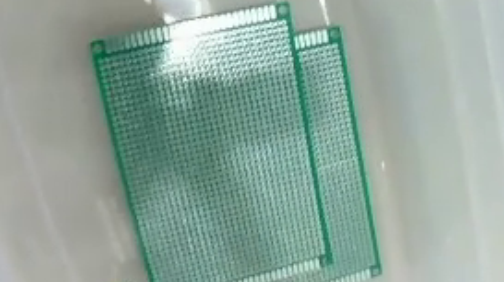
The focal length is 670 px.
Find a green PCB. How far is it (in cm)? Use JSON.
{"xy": [202, 94], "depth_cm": 27.0}
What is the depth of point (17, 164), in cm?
25.4
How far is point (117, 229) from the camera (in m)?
0.271
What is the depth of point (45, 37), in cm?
24.8
